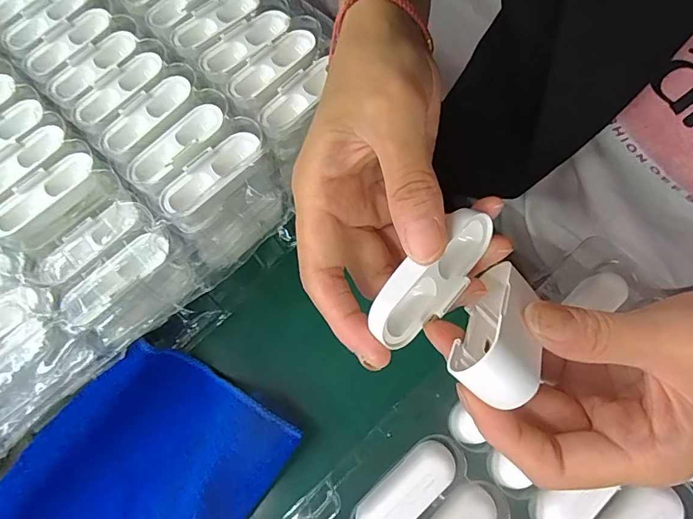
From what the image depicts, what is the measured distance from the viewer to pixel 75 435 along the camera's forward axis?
10.16 inches

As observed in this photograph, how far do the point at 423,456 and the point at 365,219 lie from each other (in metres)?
0.137

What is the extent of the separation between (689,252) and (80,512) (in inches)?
15.77

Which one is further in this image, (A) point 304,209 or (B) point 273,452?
(B) point 273,452

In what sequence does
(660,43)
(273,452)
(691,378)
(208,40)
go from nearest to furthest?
(691,378) → (660,43) → (273,452) → (208,40)

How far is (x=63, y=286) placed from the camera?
0.263m

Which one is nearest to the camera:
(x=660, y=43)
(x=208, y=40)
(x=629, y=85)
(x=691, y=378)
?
(x=691, y=378)

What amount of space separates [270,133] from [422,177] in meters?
0.131

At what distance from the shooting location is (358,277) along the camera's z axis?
7.84 inches

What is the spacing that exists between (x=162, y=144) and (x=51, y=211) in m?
0.073

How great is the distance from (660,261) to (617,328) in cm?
18.4

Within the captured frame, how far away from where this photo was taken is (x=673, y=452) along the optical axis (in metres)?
0.158

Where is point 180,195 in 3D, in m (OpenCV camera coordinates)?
(-0.094, -0.036, 0.263)

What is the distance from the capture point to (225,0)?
12.46 inches

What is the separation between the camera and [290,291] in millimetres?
318

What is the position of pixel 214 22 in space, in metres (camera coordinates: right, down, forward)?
(-0.089, -0.160, 0.312)

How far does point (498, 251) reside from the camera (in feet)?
0.622

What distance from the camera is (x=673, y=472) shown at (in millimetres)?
159

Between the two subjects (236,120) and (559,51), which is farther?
(236,120)

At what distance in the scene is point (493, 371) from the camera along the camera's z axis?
5.95 inches

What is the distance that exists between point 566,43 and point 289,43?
0.174 meters

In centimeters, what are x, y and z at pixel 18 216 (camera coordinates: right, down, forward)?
(-18.7, -2.4, 26.9)

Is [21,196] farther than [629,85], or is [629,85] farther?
[21,196]
